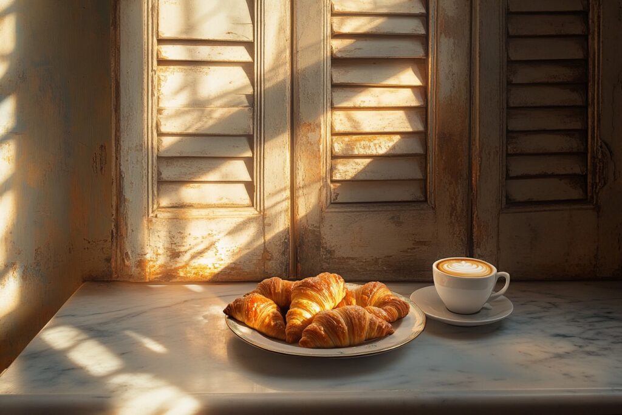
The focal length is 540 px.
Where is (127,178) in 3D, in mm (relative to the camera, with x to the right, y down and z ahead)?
(-438, -70, 1280)

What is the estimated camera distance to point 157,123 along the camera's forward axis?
1276 mm

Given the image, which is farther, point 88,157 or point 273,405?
point 88,157

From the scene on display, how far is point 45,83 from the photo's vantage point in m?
1.18

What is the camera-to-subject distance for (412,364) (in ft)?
3.00

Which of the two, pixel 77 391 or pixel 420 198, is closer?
pixel 77 391

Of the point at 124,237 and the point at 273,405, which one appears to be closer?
the point at 273,405

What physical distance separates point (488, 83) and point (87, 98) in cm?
96

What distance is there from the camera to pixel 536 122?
131 centimetres

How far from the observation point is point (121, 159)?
1.28m

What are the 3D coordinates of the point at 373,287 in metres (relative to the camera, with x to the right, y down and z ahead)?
(0.12, 0.16, 1.05)

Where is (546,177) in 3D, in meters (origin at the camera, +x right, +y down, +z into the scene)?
(0.58, -0.08, 1.32)

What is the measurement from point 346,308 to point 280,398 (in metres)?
0.19

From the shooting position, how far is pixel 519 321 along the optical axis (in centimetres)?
109

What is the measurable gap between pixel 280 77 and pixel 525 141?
2.02 feet

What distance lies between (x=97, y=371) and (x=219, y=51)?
0.77m

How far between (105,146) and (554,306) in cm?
110

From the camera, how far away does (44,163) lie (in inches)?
46.5

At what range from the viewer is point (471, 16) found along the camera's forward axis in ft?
4.26

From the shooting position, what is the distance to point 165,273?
4.29 ft

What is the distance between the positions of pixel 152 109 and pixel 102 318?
1.62ft
